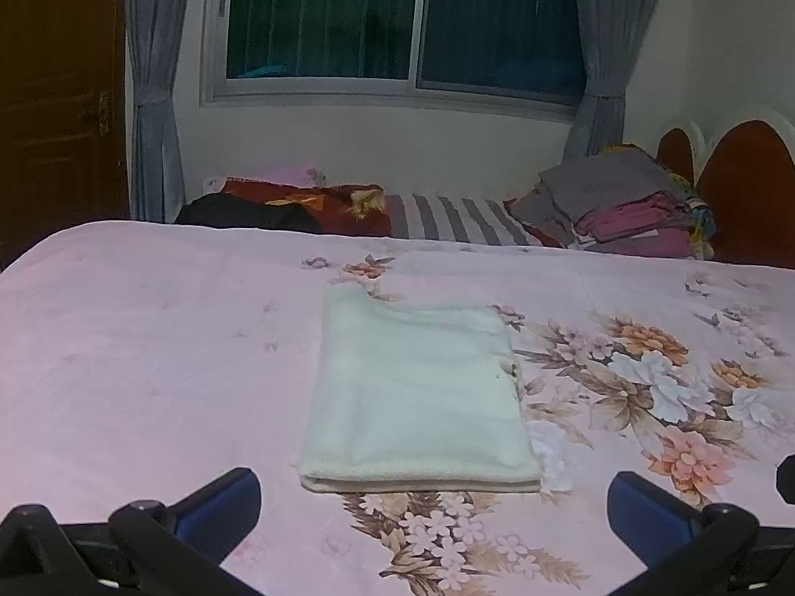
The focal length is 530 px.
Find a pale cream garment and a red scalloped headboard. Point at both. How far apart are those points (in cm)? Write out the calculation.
Pale cream garment: pixel (417, 395), depth: about 41.4 cm
Red scalloped headboard: pixel (765, 183), depth: about 156.6 cm
Gap across the image: about 131.6 cm
Depth gap = 156.6 - 41.4 = 115.2 cm
Distance = sqrt(gap across the image^2 + depth gap^2) = sqrt(131.6^2 + 115.2^2) = 174.9 cm
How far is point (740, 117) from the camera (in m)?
1.656
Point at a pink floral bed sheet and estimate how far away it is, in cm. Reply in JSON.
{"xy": [90, 348], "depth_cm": 46.7}
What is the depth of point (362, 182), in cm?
222.6
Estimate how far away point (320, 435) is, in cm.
36.8
